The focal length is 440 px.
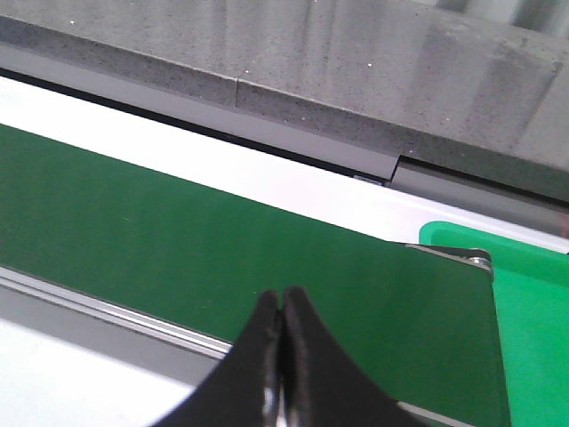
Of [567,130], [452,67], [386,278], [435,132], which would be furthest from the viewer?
[452,67]

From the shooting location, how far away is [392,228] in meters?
0.519

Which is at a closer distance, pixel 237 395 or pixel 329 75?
pixel 237 395

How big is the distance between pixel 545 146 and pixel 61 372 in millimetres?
560

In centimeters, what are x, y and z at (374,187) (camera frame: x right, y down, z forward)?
(12.2, -2.1, 57.5)

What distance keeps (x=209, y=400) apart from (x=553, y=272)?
51.5 centimetres

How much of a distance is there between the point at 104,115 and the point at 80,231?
0.295 meters

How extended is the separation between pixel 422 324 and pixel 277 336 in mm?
274

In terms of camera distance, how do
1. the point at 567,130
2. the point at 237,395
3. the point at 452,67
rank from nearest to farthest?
1. the point at 237,395
2. the point at 567,130
3. the point at 452,67

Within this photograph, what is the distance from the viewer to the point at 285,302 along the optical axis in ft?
0.332

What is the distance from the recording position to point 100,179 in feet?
1.309

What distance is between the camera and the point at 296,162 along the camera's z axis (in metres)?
0.593

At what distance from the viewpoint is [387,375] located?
295 mm

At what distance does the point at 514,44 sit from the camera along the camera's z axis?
857 mm

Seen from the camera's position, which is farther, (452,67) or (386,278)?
(452,67)

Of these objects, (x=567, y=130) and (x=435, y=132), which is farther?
(x=567, y=130)

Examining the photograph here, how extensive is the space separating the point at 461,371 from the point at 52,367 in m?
0.296

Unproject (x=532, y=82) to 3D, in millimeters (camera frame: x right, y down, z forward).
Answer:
(399, -193, 704)

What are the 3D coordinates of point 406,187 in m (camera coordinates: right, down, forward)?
(0.167, -0.021, 0.584)

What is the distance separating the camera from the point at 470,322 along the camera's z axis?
34.1 cm

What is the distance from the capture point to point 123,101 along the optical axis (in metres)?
0.609

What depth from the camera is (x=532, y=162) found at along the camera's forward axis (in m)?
0.502

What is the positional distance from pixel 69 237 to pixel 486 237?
41.5 cm
